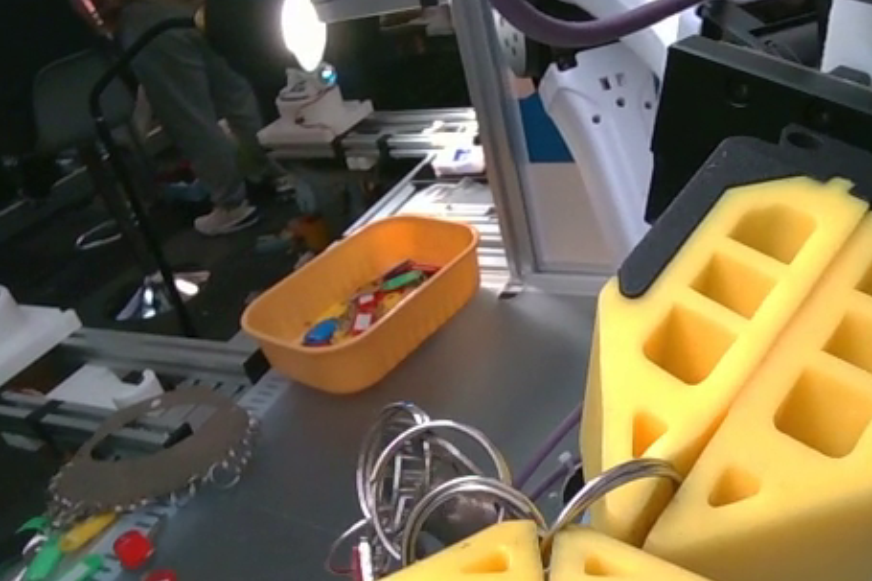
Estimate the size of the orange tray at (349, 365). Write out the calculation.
Actual size ≈ 24.7 cm
Edge pixels: (276, 367), (477, 233)
Size in the image = sqrt((477 - 276)^2 + (367 - 233)^2) = 242 px
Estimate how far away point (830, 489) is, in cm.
8.7
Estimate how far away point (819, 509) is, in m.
0.087
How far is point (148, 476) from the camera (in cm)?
63.2
